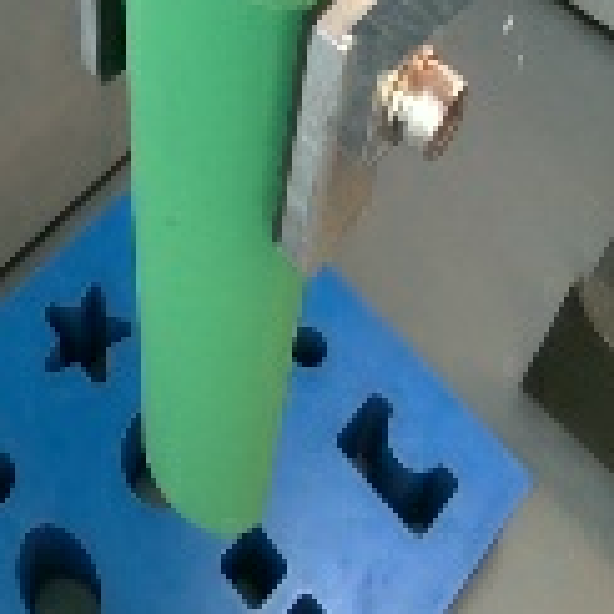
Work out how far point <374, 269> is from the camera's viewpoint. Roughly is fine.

0.49 m

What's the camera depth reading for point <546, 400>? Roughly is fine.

0.46 m

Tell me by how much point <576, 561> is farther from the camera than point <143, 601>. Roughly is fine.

0.09 m

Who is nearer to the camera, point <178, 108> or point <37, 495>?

Point <178, 108>

